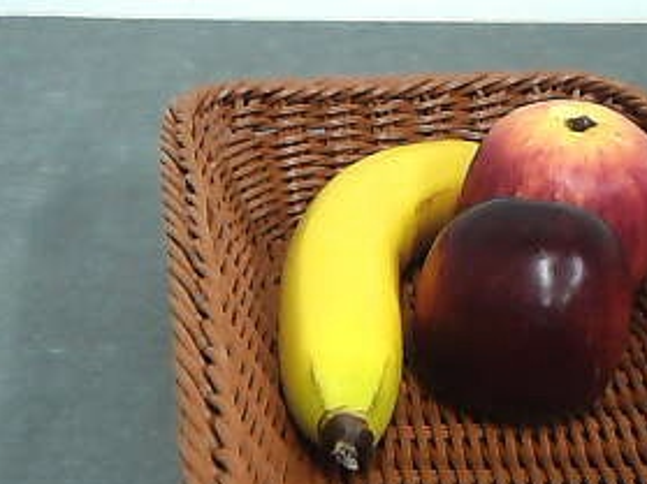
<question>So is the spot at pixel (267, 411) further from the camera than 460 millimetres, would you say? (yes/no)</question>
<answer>No</answer>
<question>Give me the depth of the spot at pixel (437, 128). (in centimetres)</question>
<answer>44.0 centimetres</answer>
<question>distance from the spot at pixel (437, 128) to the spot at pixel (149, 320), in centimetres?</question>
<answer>14.4 centimetres</answer>
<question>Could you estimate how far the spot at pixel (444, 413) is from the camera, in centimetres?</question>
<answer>32.5 centimetres</answer>
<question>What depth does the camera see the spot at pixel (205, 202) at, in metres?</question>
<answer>0.335 metres</answer>
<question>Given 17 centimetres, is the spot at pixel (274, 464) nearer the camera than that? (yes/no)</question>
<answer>No</answer>
